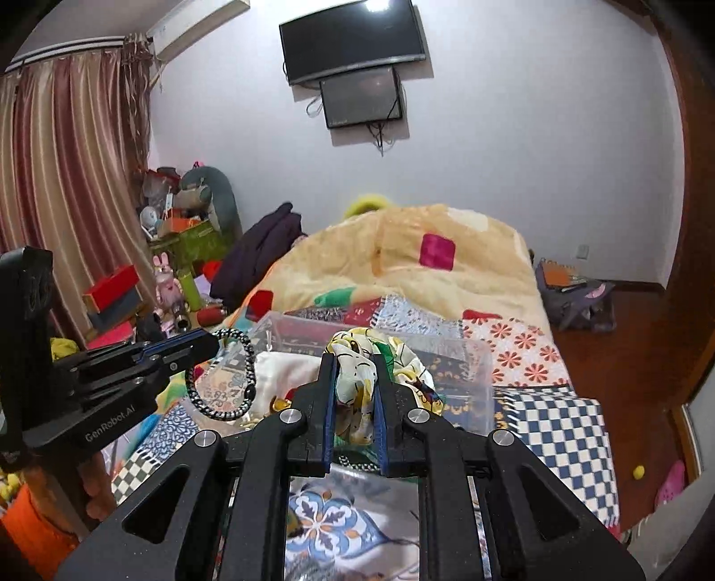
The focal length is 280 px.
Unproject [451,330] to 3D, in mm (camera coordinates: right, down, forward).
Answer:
(180, 61, 463)

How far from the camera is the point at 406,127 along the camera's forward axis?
46.82 inches

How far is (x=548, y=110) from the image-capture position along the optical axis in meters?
0.874

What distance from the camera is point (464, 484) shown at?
0.162 ft

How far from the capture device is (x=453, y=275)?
590 mm

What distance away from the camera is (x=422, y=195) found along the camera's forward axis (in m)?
1.368

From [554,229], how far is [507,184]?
0.385m

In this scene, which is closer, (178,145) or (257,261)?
(257,261)

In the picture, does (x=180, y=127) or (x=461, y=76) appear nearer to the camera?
(x=461, y=76)

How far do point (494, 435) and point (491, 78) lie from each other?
1543 millimetres

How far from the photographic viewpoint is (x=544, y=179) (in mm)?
1085

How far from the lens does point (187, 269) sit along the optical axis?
3.413 feet

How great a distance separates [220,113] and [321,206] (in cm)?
97.5

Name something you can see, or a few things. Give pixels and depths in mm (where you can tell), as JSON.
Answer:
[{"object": "yellow patterned scarf", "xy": [358, 380], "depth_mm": 107}, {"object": "clear plastic box", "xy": [447, 358]}]

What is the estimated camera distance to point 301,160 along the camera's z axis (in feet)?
4.726

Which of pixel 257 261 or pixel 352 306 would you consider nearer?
pixel 352 306

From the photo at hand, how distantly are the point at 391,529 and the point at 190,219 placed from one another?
183.4cm

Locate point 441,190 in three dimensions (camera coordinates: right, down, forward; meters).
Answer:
(0.485, -0.556, 1.317)
